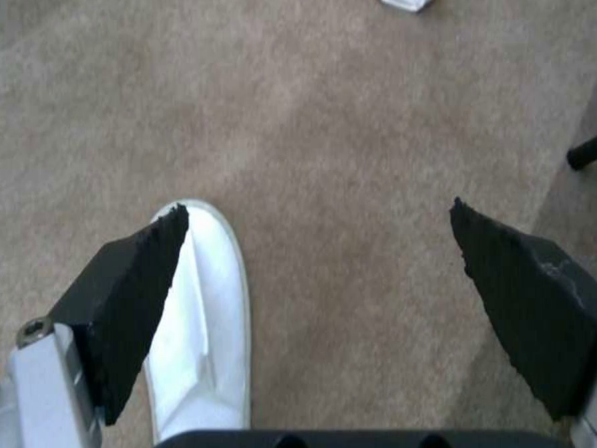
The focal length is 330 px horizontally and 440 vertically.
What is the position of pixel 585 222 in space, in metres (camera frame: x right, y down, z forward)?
(0.430, -0.002, 0.487)

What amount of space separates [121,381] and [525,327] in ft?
0.35

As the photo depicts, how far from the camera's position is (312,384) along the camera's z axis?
360mm

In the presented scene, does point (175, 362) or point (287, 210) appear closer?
point (175, 362)

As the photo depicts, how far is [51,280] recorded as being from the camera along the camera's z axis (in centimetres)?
32.4

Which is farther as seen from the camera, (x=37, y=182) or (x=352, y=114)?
(x=352, y=114)

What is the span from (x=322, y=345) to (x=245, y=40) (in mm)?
307

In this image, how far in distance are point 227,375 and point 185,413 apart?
0.04 m

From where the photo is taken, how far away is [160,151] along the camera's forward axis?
0.37 meters

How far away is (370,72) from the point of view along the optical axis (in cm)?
46.0

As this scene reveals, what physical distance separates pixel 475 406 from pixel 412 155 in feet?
0.82

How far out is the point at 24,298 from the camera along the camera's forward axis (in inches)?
12.42

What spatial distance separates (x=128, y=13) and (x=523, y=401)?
61.5cm

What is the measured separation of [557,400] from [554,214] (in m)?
0.51

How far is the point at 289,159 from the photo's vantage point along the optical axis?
0.41 m

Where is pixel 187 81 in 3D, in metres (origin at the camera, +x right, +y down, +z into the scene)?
(-0.137, -0.132, 0.398)

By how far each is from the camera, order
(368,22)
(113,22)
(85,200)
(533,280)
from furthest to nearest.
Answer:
1. (368,22)
2. (113,22)
3. (85,200)
4. (533,280)

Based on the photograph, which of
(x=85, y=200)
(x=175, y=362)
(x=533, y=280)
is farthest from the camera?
(x=85, y=200)

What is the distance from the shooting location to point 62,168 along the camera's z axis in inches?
13.68

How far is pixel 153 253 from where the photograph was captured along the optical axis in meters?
0.10

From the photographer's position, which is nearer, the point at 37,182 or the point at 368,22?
the point at 37,182

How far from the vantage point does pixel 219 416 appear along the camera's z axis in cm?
30.9

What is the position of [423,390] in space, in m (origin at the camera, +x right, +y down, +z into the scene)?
(0.147, 0.147, 0.386)
